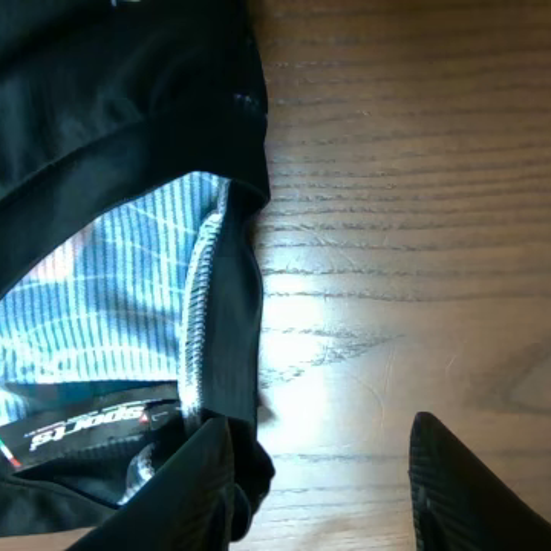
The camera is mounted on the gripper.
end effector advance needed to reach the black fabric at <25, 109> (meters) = 0.051
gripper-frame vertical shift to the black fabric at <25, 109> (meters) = up 0.058
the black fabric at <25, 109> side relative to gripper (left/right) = left
